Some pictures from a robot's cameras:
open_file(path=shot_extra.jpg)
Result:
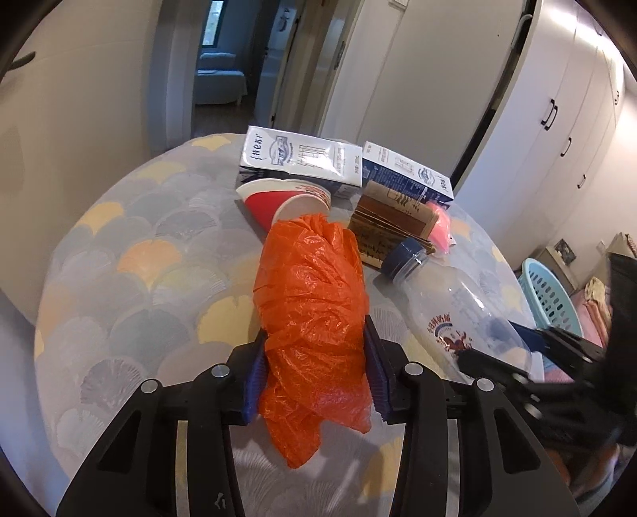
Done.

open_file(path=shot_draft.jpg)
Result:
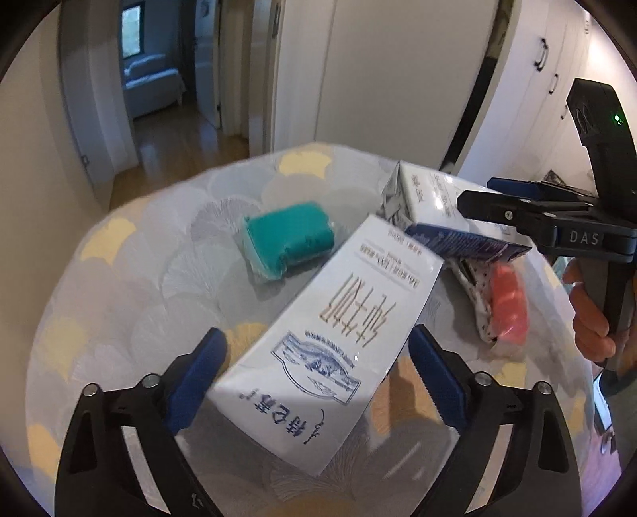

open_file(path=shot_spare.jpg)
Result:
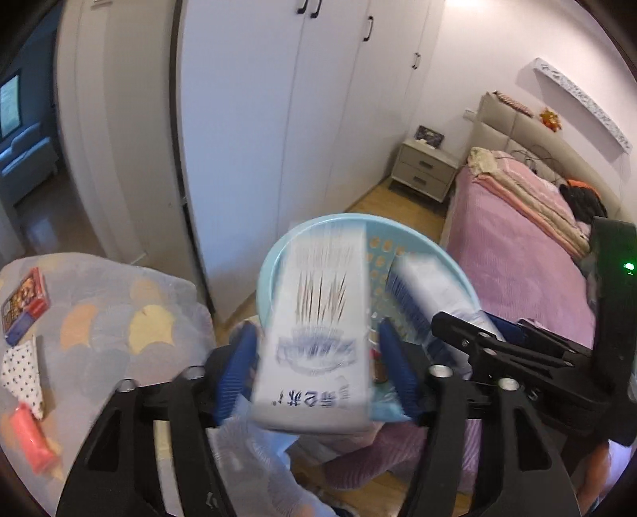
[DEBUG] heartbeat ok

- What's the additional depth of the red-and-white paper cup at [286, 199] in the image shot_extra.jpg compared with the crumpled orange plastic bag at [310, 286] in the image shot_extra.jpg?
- 6.4 cm.
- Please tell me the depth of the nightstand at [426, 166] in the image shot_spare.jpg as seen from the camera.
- 166.5 cm.
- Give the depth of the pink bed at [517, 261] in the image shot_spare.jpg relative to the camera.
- 69.2 cm.
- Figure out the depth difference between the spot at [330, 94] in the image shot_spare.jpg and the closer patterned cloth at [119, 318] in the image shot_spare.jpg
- 54.6 cm.
